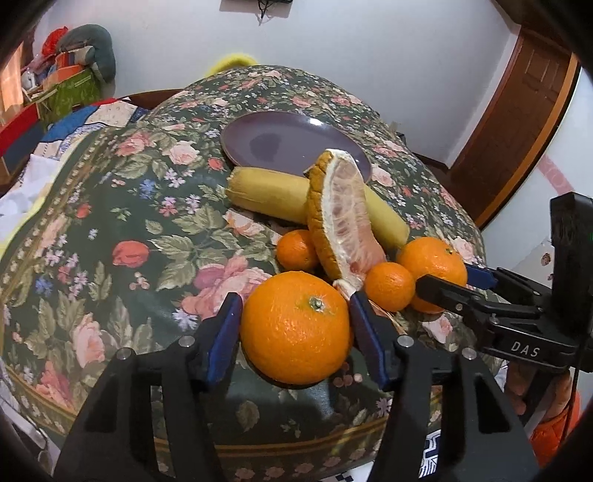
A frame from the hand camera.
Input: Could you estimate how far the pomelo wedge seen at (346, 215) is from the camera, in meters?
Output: 0.143
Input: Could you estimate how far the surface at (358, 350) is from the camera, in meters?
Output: 0.133
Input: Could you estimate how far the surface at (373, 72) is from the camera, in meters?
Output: 1.220
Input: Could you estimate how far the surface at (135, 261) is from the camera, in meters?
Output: 0.125
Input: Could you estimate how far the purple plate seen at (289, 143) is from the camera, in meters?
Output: 0.293
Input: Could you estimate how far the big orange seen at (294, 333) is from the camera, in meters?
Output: 0.094
